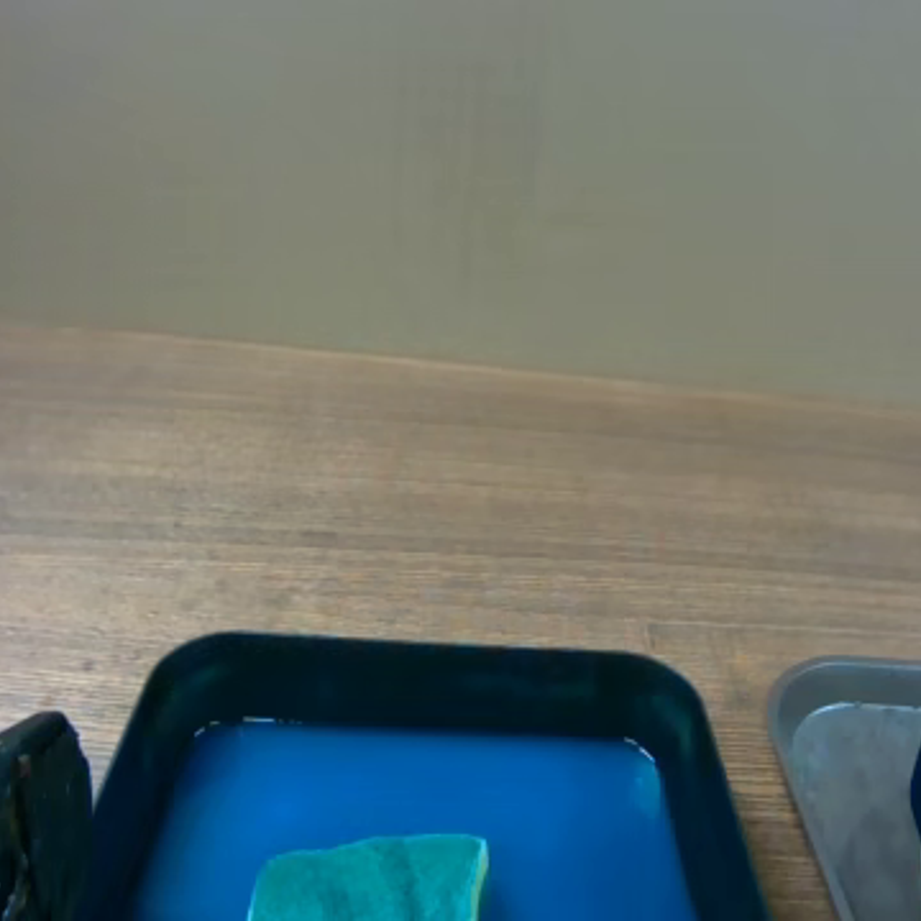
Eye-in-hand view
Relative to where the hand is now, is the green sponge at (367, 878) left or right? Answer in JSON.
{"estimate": "left"}
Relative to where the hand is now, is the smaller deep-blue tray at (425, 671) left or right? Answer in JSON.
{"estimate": "left"}
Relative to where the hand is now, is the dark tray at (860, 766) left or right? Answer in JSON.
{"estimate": "right"}
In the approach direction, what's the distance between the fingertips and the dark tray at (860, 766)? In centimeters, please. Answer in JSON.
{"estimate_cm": 16.6}
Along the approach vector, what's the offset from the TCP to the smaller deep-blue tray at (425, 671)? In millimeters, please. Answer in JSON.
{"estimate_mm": 167}
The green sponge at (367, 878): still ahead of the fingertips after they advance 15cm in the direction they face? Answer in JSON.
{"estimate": false}
